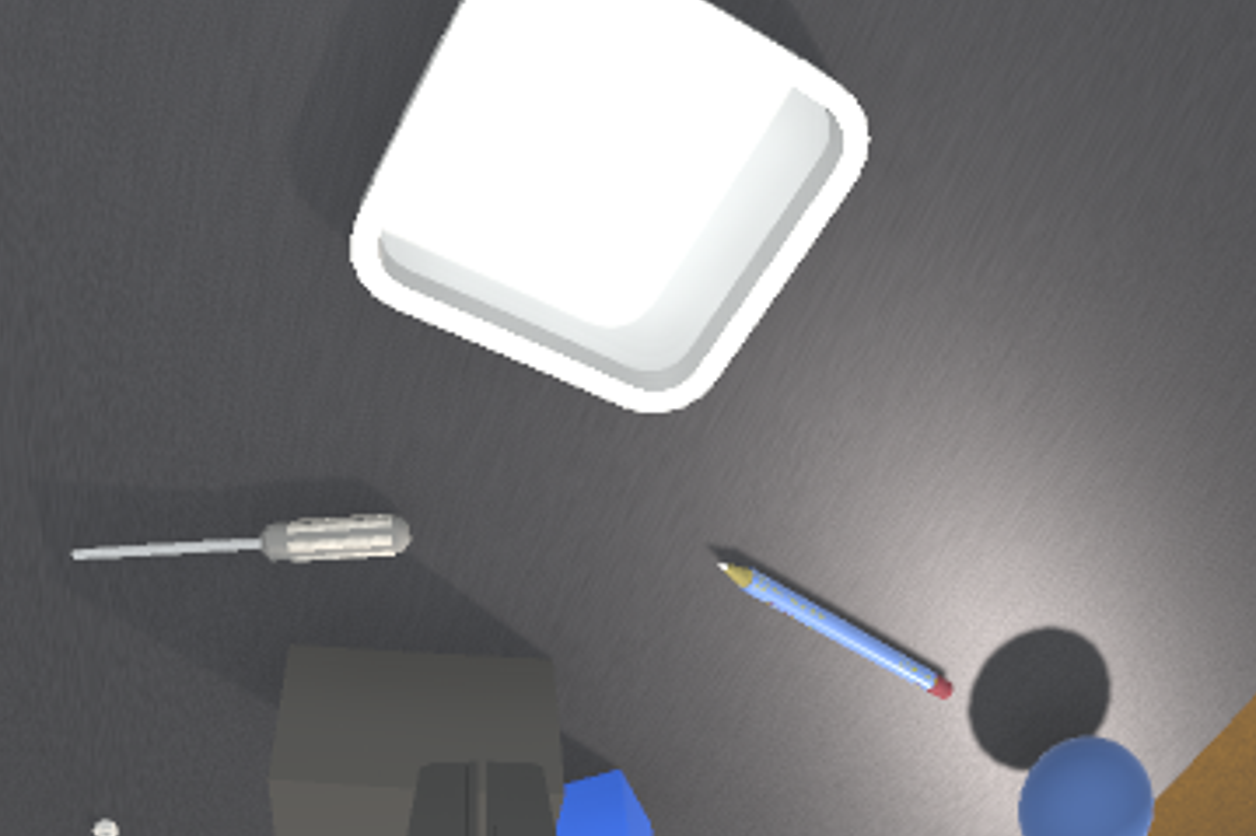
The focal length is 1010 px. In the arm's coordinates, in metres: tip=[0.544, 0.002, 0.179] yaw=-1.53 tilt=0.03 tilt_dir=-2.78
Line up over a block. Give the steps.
Block: at (397, 725)
Where the gripper would land: (472, 195)
Error right in the picture: about -0.027 m
Error up in the picture: about -0.172 m
Picture right, in the arm's axes = (cos(yaw), sin(yaw)) = (cos(-1.53), sin(-1.53)) = (0.041, -0.999)
Picture up, in the arm's axes = (-sin(yaw), cos(yaw)) = (0.999, 0.041)
Move = error right * picture right + error up * picture up = -0.027 * (0.041, -0.999) + (-0.172) * (0.999, 0.041) = (-0.173, 0.020) m
Target = tip + move = (0.544, 0.002) + (-0.173, 0.020) = (0.371, 0.022) m
Distance to move = sqrt((-0.173)^2 + 0.020^2) = 0.174 m
Lined up before the move (within 0.02 m)? 0.174 >= 0.02, so no
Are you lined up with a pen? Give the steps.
Pen: at (837, 627)
Where the gripper would land: (472, 195)
Error right in the picture: about 0.132 m
Error up in the picture: about -0.158 m
Picture right, in the arm's axes = (cos(yaw), sin(yaw)) = (cos(-1.53), sin(-1.53)) = (0.041, -0.999)
Picture up, in the arm's axes = (-sin(yaw), cos(yaw)) = (0.999, 0.041)
Move = error right * picture right + error up * picture up = 0.132 * (0.041, -0.999) + (-0.158) * (0.999, 0.041) = (-0.152, -0.138) m
Target = tip + move = (0.544, 0.002) + (-0.152, -0.138) = (0.392, -0.136) m
Distance to move = sqrt((-0.152)^2 + (-0.138)^2) = 0.205 m
Lined up (within 0.02 m)? 0.205 >= 0.02, so no
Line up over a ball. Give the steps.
Ball: at (1086, 806)
Where the gripper would land: (472, 195)
Error right in the picture: about 0.263 m
Error up in the picture: about -0.236 m
Picture right, in the arm's axes = (cos(yaw), sin(yaw)) = (cos(-1.53), sin(-1.53)) = (0.041, -0.999)
Picture up, in the arm's axes = (-sin(yaw), cos(yaw)) = (0.999, 0.041)
Move = error right * picture right + error up * picture up = 0.263 * (0.041, -0.999) + (-0.236) * (0.999, 0.041) = (-0.225, -0.272) m
Target = tip + move = (0.544, 0.002) + (-0.225, -0.272) = (0.319, -0.270) m
Distance to move = sqrt((-0.225)^2 + (-0.272)^2) = 0.353 m
Lined up before the move (within 0.02 m)? 0.353 >= 0.02, so no
